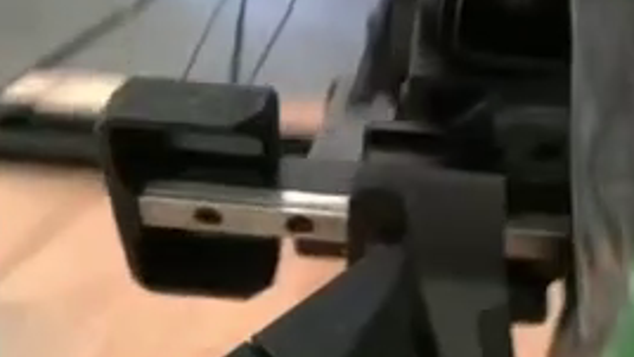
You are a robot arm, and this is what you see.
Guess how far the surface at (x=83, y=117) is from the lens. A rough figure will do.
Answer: 66 centimetres
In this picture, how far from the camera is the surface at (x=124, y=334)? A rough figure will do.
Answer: 45 centimetres
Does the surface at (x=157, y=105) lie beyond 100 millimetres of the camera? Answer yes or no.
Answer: Yes
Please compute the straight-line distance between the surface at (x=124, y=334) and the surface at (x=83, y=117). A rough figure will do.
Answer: 27 centimetres
